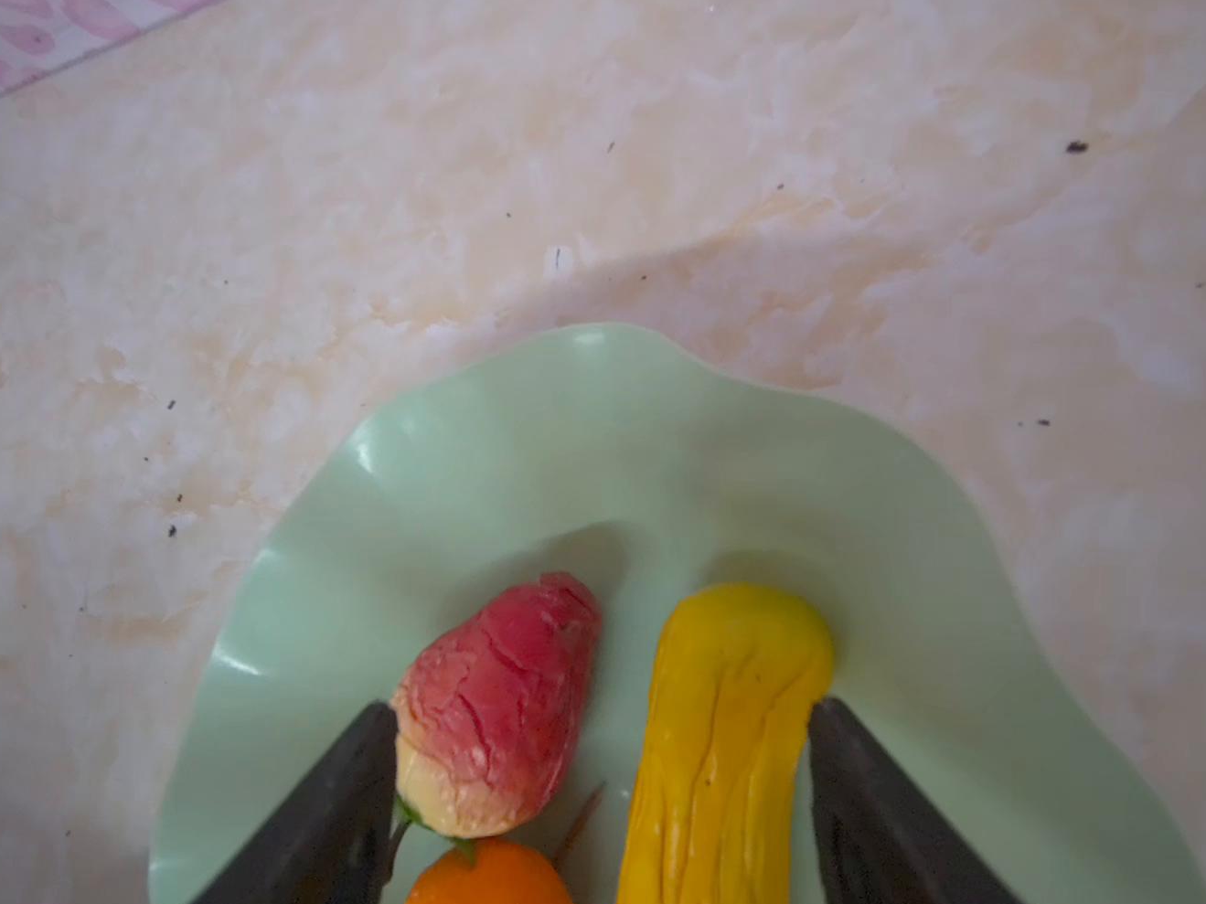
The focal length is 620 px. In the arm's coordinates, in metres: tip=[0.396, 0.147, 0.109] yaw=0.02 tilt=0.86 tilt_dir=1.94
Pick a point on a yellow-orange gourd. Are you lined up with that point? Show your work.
Yellow-orange gourd: pixel (744, 652)
Going straight down, the gripper lands at: (678, 691)
Error right in the image ≈ 0.015 m
Error up in the image ≈ 0.008 m
Image right, in the arm's axes = (cos(yaw), sin(yaw)) = (cos(0.02), sin(0.02)) = (1.000, 0.020)
Image up, in the arm's axes = (-sin(yaw), cos(yaw)) = (-0.020, 1.000)
Move = error right * image right + error up * image up = 0.015 * (1.000, 0.020) + 0.008 * (-0.020, 1.000) = (0.015, 0.008) m
Goal = tip + move = (0.396, 0.147) + (0.015, 0.008) = (0.411, 0.155) m
Length of the move = sqrt(0.015^2 + 0.008^2) = 0.017 m
Lined up (within 0.02 m)? 0.017 < 0.02, so yes
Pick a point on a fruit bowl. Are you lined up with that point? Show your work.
Fruit bowl: pixel (592, 458)
Going straight down, the gripper lands at: (678, 691)
Error right in the image ≈ -0.023 m
Error up in the image ≈ 0.054 m
Image right, in the arm's axes = (cos(yaw), sin(yaw)) = (cos(0.02), sin(0.02)) = (1.000, 0.020)
Image up, in the arm's axes = (-sin(yaw), cos(yaw)) = (-0.020, 1.000)
Move = error right * image right + error up * image up = -0.023 * (1.000, 0.020) + 0.054 * (-0.020, 1.000) = (-0.024, 0.054) m
Goal = tip + move = (0.396, 0.147) + (-0.024, 0.054) = (0.372, 0.201) m
Length of the move = sqrt((-0.024)^2 + 0.054^2) = 0.059 m
Lined up (within 0.02 m)? 0.059 >= 0.02, so no
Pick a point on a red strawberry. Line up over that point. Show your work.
Red strawberry: pixel (488, 697)
Going straight down, the gripper lands at: (678, 691)
Error right in the image ≈ -0.048 m
Error up in the image ≈ -0.003 m
Image right, in the arm's axes = (cos(yaw), sin(yaw)) = (cos(0.02), sin(0.02)) = (1.000, 0.020)
Image up, in the arm's axes = (-sin(yaw), cos(yaw)) = (-0.020, 1.000)
Move = error right * image right + error up * image up = -0.048 * (1.000, 0.020) + (-0.003) * (-0.020, 1.000) = (-0.048, -0.004) m
Goal = tip + move = (0.396, 0.147) + (-0.048, -0.004) = (0.348, 0.143) m
Length of the move = sqrt((-0.048)^2 + (-0.004)^2) = 0.048 m
Already lined up (within 0.02 m)? 0.048 >= 0.02, so no
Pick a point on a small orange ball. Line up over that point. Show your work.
Small orange ball: pixel (506, 892)
Going straight down, the gripper lands at: (678, 691)
Error right in the image ≈ -0.048 m
Error up in the image ≈ -0.045 m
Image right, in the arm's axes = (cos(yaw), sin(yaw)) = (cos(0.02), sin(0.02)) = (1.000, 0.020)
Image up, in the arm's axes = (-sin(yaw), cos(yaw)) = (-0.020, 1.000)
Move = error right * image right + error up * image up = -0.048 * (1.000, 0.020) + (-0.045) * (-0.020, 1.000) = (-0.047, -0.046) m
Goal = tip + move = (0.396, 0.147) + (-0.047, -0.046) = (0.349, 0.101) m
Length of the move = sqrt((-0.047)^2 + (-0.046)^2) = 0.066 m
Already lined up (within 0.02 m)? 0.066 >= 0.02, so no
